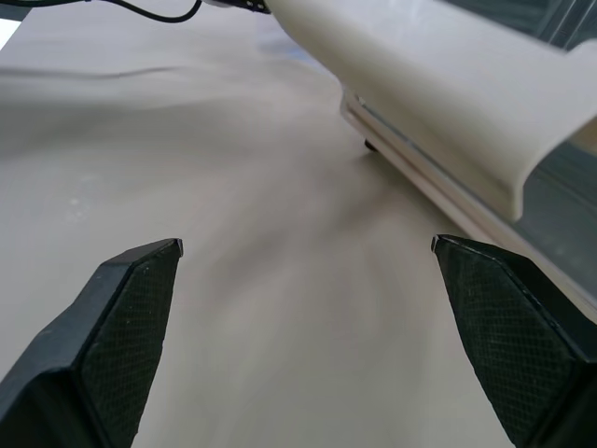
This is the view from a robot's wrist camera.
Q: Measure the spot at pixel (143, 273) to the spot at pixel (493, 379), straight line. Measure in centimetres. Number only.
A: 7.4
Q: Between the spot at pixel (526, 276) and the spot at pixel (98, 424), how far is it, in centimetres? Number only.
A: 8.0
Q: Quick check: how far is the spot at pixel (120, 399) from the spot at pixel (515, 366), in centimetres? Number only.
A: 7.1
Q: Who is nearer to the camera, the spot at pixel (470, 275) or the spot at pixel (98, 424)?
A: spot at pixel (98, 424)
